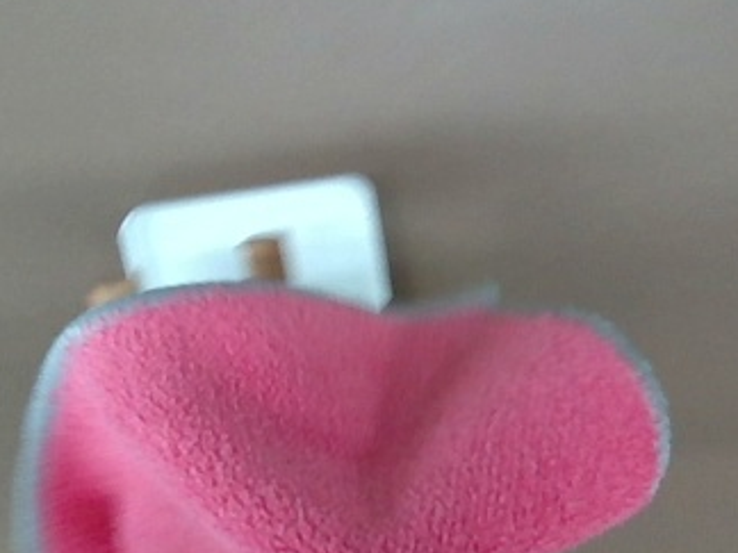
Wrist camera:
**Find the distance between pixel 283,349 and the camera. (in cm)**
18.2 centimeters

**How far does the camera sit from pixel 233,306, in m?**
0.185 meters

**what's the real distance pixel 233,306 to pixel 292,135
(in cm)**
18.7 centimeters

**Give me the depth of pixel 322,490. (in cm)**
16.1 centimeters

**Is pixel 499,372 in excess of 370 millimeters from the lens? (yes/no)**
no

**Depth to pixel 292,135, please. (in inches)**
14.2 inches

